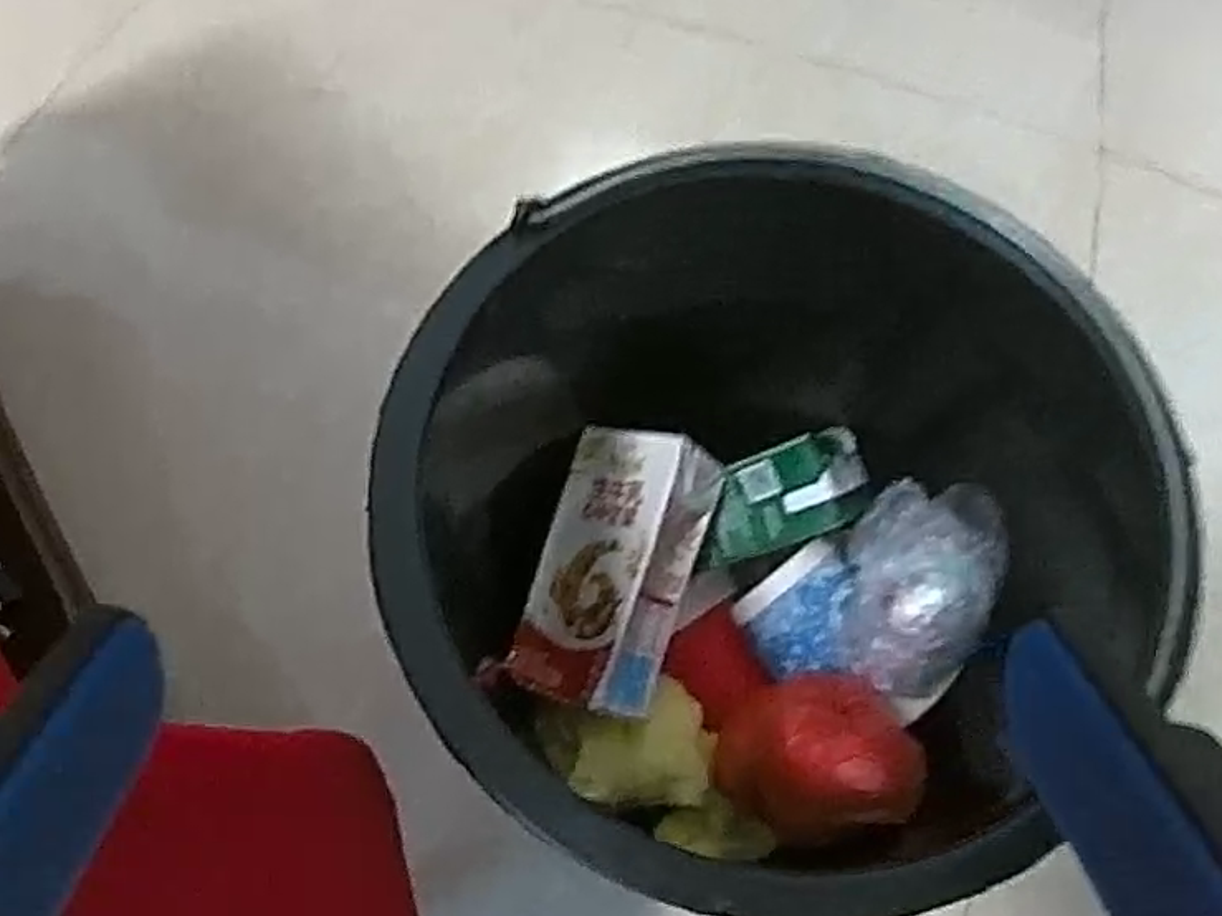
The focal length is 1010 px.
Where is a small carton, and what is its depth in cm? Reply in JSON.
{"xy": [624, 541], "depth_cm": 37.8}
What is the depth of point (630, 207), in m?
0.332
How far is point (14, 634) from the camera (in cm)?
38.8
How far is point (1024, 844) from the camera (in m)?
0.207
